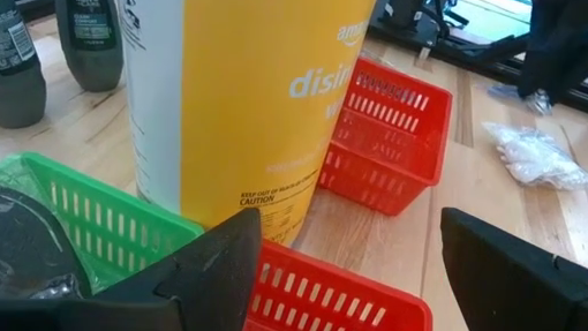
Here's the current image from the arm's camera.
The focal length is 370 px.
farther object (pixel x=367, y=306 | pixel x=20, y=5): pixel x=20, y=5
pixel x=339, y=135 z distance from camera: 14.7 inches
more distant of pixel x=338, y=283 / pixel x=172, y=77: pixel x=338, y=283
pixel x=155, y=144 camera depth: 6.8 inches
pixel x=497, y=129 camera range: 16.0 inches
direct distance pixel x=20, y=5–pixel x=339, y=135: 14.3 inches
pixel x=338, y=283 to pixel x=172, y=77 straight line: 4.9 inches
